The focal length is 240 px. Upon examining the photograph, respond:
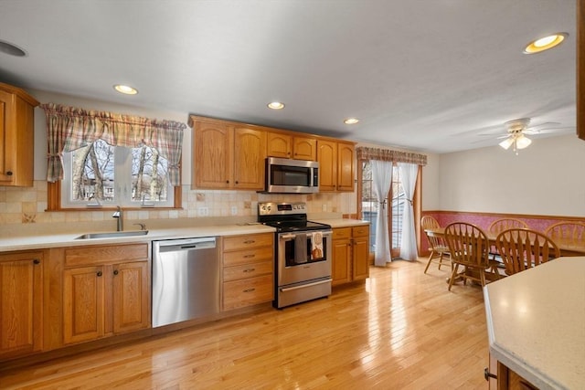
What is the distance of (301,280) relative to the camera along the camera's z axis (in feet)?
9.44

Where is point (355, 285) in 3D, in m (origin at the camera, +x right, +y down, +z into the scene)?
(0.90, 1.30, 3.50)

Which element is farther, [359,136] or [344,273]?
[359,136]

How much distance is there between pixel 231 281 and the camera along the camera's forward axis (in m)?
2.52

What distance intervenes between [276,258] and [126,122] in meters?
2.12

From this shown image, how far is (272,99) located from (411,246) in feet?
12.9

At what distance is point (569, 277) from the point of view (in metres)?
1.13

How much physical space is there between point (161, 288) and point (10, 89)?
1.94 m

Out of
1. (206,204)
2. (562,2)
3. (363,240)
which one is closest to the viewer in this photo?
(562,2)

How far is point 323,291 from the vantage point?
3033 millimetres

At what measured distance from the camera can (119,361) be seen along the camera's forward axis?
1889 millimetres

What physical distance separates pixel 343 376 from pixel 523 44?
2.46 meters

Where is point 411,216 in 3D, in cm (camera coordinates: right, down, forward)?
(231, 42, 472)

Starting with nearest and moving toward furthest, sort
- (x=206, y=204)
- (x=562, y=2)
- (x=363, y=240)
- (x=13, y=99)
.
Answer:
(x=562, y=2), (x=13, y=99), (x=206, y=204), (x=363, y=240)

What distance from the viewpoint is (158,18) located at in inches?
51.2

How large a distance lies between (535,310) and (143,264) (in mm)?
2513

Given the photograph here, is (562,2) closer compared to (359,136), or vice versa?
(562,2)

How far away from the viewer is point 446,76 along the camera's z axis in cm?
191

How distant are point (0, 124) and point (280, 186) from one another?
7.95 ft

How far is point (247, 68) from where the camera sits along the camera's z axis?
182 cm

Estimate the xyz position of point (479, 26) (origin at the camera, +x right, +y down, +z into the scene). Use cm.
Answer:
(103, -93, 134)

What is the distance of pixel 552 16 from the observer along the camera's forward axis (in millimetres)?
1262

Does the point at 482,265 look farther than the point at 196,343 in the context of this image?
Yes
